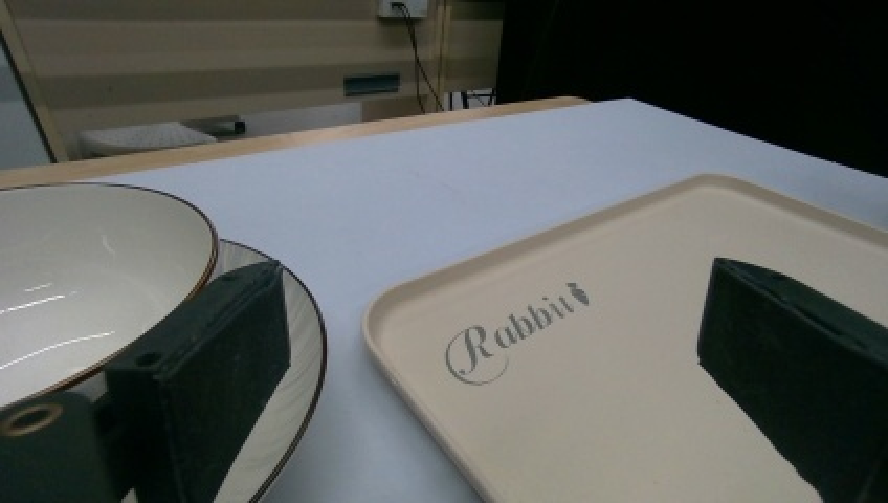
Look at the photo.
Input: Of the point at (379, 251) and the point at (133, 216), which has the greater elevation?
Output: The point at (133, 216)
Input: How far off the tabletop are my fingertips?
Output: Roughly 3.5 inches
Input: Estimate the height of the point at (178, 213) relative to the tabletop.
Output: Roughly 2.7 inches
